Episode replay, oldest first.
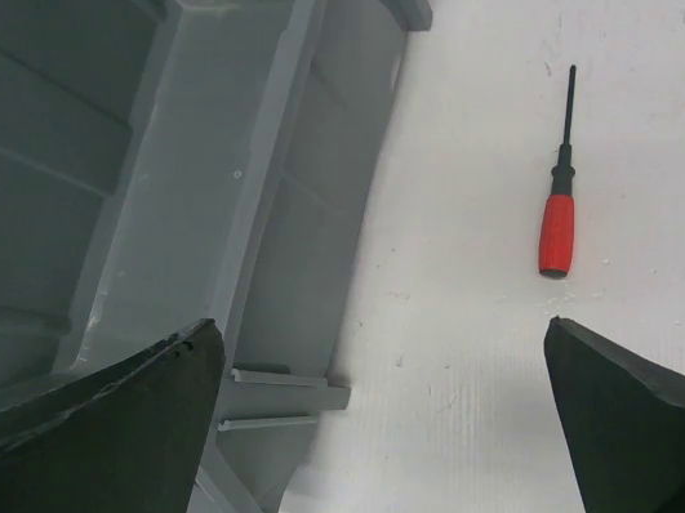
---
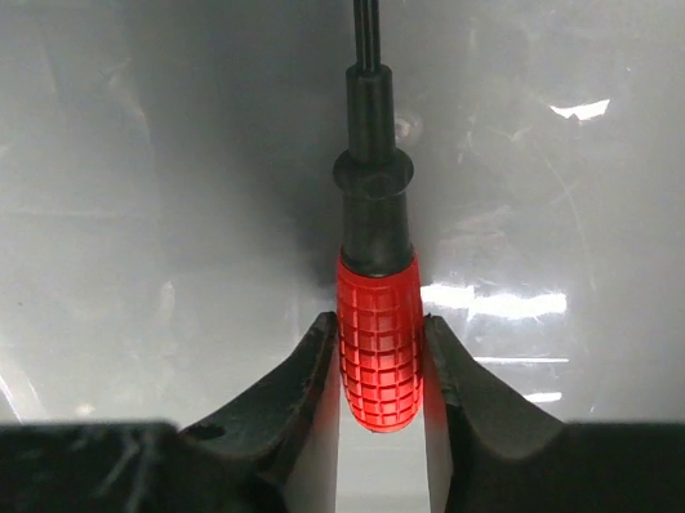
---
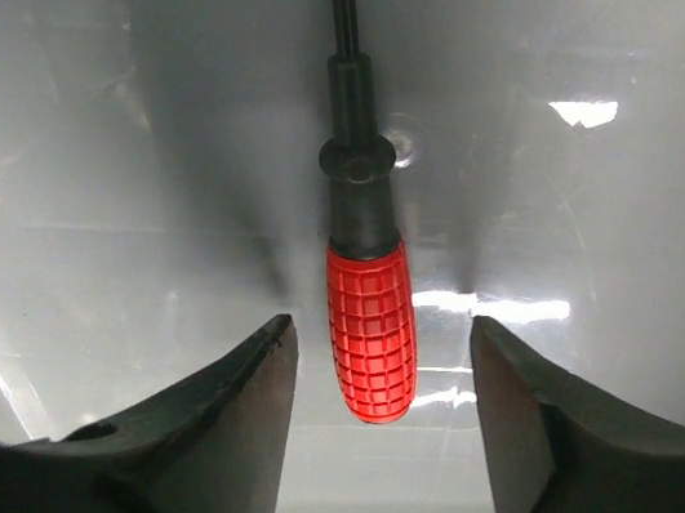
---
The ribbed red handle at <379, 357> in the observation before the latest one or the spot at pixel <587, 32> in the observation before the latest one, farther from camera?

the ribbed red handle at <379, 357> in the observation before the latest one

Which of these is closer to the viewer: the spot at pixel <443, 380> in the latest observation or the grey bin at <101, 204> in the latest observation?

the grey bin at <101, 204> in the latest observation

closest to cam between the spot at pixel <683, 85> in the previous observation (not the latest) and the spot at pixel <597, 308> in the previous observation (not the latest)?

the spot at pixel <683, 85> in the previous observation (not the latest)

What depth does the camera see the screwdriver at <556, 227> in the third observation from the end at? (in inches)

14.5 inches

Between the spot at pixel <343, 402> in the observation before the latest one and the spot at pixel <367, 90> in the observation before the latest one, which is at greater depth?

the spot at pixel <343, 402> in the observation before the latest one

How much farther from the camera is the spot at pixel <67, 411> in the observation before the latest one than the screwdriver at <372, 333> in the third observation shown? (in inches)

2.3 inches

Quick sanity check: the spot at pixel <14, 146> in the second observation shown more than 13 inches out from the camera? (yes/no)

no

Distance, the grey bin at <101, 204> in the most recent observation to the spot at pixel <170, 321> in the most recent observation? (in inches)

1.6 inches

